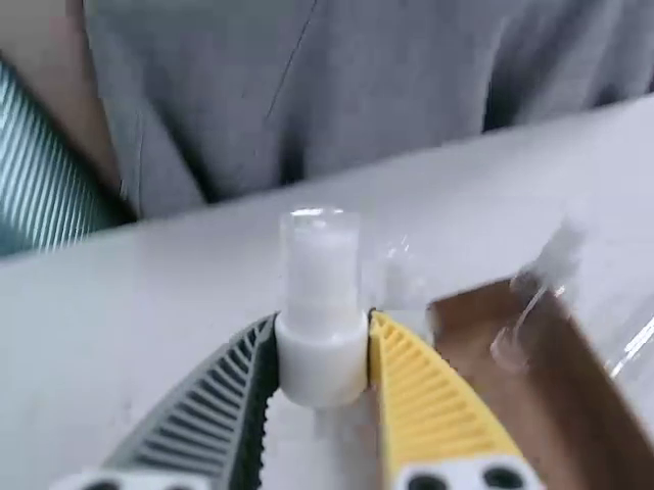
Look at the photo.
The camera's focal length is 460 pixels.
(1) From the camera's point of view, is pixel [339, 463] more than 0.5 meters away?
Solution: No.
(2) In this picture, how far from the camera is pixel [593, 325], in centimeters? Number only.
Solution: 34.5
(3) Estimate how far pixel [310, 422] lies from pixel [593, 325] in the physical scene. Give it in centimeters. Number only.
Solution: 22.4
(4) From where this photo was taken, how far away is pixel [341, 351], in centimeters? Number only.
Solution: 11.3
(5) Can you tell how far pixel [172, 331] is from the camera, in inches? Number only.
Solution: 15.8
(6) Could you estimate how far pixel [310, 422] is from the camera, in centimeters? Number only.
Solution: 34.9
